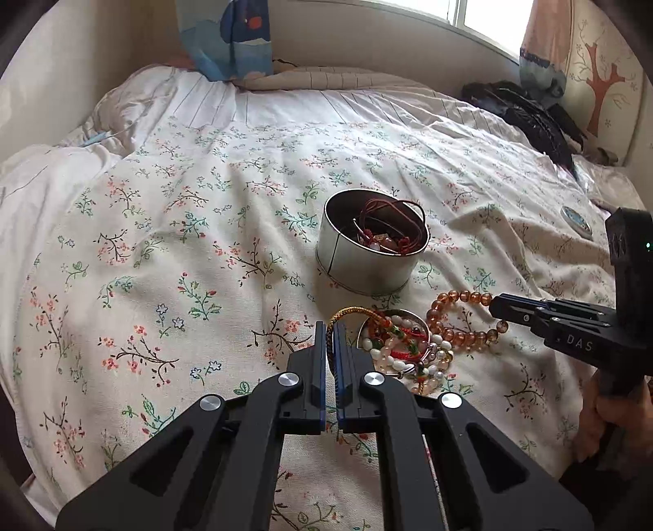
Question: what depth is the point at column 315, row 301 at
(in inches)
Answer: 8.1 in

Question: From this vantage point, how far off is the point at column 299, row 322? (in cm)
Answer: 17.7 cm

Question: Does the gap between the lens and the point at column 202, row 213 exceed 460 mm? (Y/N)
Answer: N

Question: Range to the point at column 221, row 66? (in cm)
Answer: 60.2 cm

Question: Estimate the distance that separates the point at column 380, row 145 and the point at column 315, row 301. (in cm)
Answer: 36.3 cm

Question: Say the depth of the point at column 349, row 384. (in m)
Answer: 0.079 m

